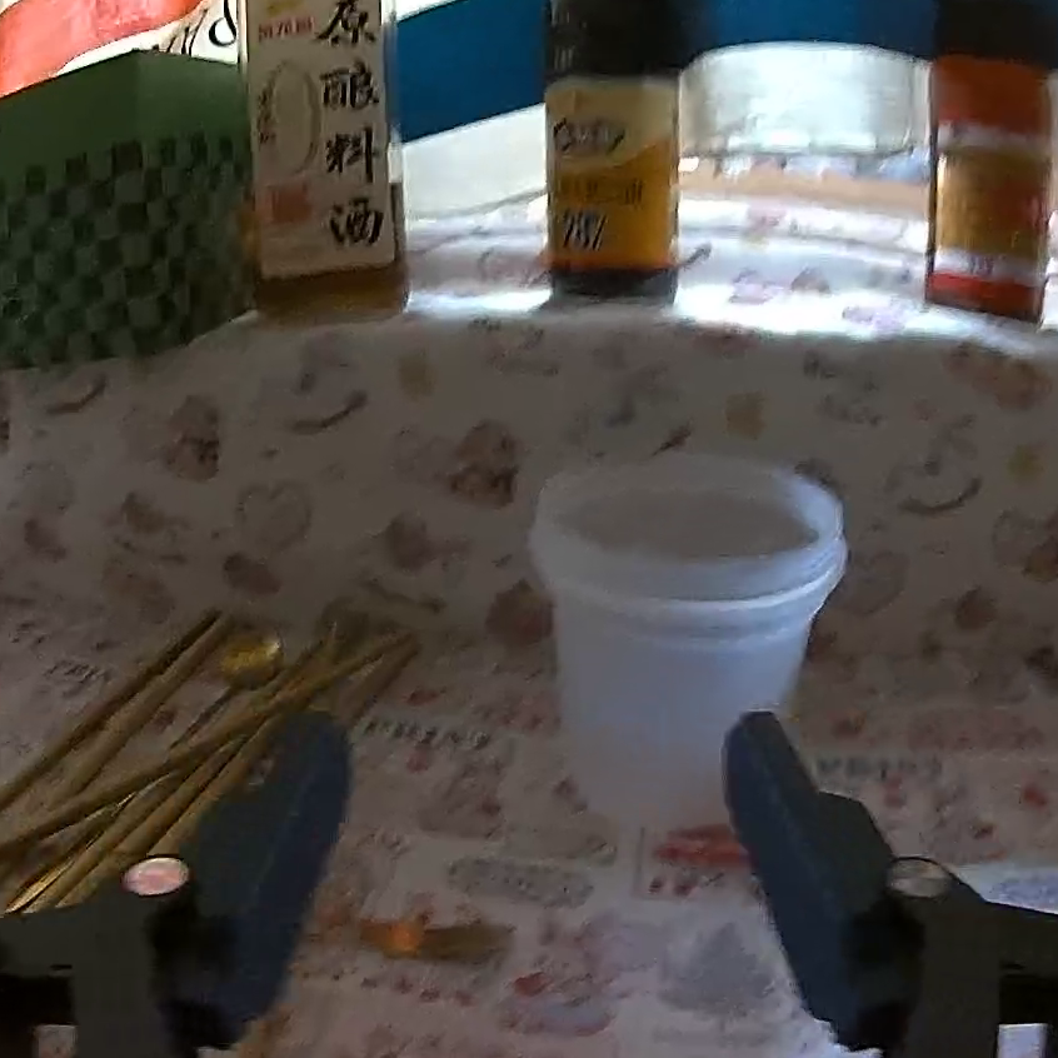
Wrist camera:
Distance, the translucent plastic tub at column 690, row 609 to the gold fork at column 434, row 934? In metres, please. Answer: 0.121
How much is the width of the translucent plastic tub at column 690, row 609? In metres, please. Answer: 0.078
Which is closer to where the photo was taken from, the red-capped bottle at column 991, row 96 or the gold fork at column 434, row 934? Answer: gold fork
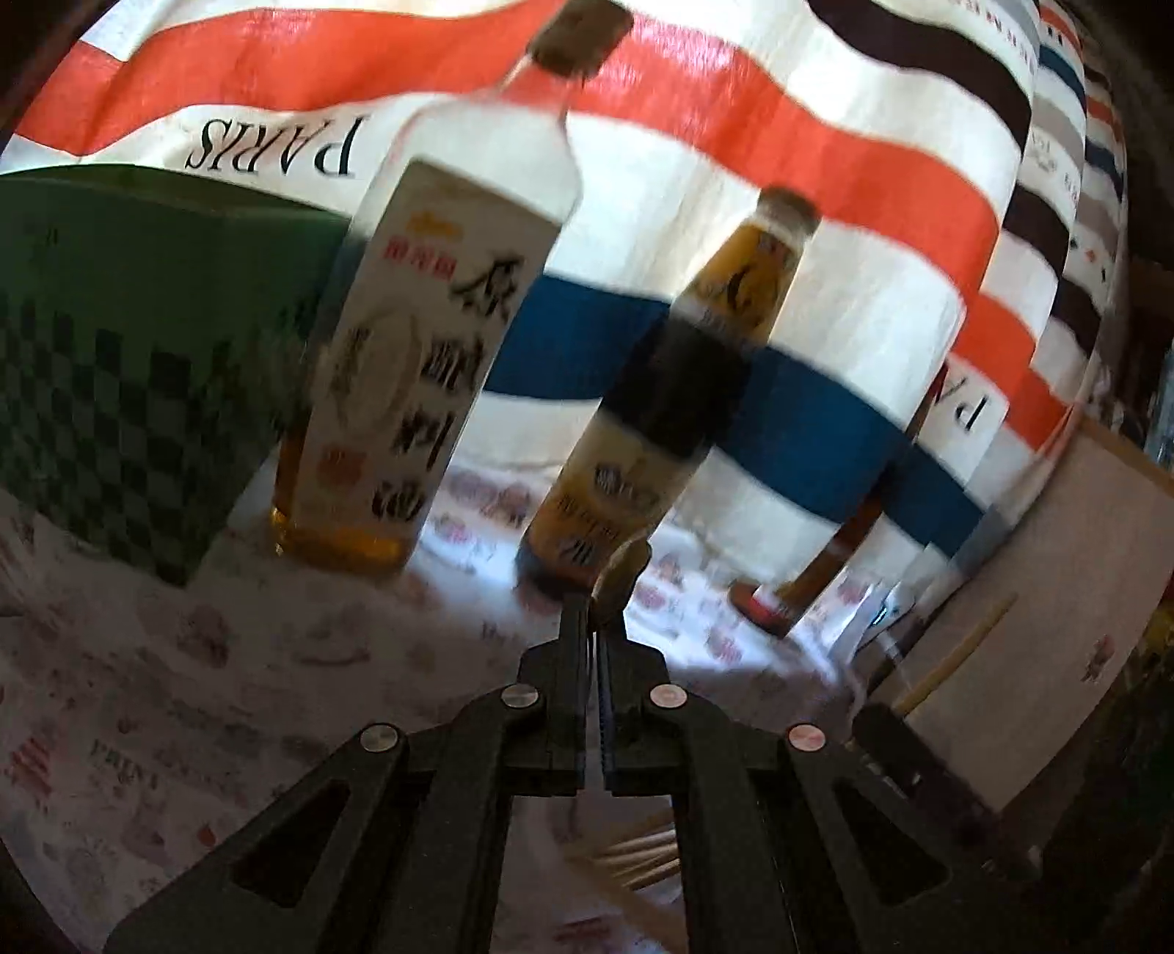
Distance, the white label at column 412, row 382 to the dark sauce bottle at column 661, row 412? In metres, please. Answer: 0.111
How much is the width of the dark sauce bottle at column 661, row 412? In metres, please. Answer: 0.057
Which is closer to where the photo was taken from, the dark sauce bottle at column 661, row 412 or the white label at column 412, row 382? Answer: white label
